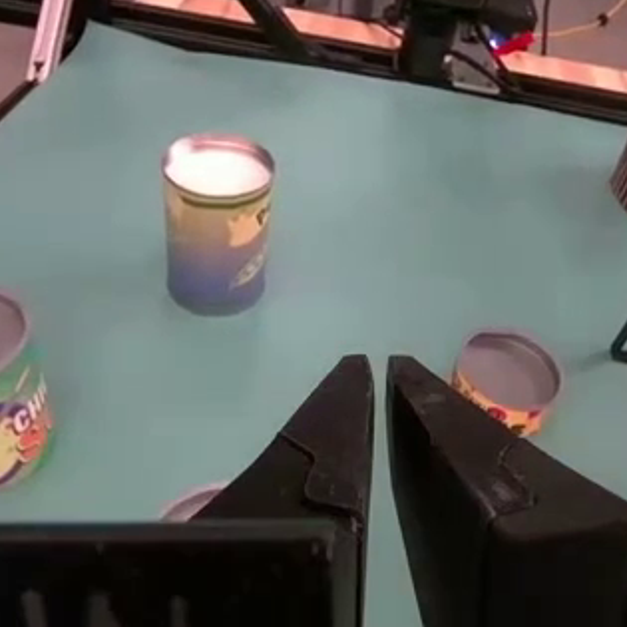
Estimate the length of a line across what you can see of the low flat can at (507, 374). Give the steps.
True size ≈ 6.1 cm
Edge pixels: (463, 344), (550, 404)
Apparent size = √((550 - 463)² + (404 - 344)²) = 106 px
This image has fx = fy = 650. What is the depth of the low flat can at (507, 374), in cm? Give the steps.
Distance from the camera = focal length × true size / apparent size = 650 × 6.1 / 106 = 37.4 cm
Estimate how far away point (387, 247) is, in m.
0.502
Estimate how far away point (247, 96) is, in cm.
64.0
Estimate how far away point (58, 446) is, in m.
0.343
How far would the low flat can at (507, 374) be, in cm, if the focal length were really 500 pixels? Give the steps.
Distance from the camera = focal length × true size / apparent size = 500 × 6.1 / 106 = 28.8 cm
